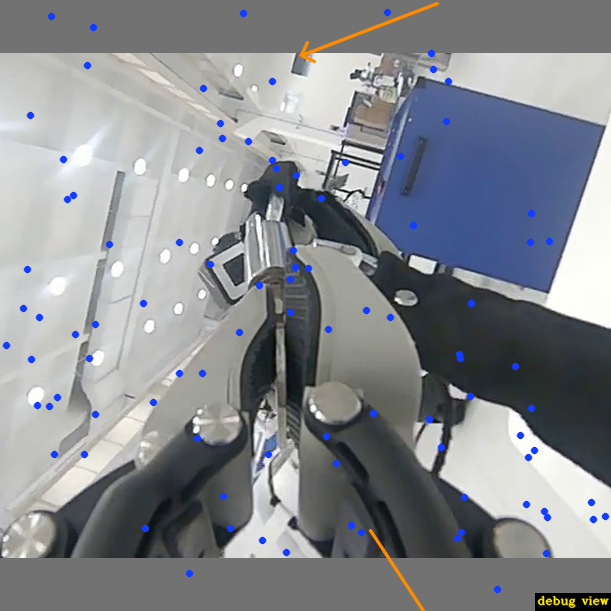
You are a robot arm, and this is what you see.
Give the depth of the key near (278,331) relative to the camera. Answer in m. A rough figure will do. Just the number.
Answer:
0.1
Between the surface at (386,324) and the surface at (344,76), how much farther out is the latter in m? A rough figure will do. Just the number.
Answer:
5.6
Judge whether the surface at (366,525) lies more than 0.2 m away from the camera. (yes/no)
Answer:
no
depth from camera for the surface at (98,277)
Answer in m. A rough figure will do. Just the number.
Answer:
5.3
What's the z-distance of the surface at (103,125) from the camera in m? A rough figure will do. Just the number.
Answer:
4.6
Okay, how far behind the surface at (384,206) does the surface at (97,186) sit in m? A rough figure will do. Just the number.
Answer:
3.5
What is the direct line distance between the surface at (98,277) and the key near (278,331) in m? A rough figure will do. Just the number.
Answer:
5.6
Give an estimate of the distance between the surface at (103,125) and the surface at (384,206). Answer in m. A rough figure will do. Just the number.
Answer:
4.3
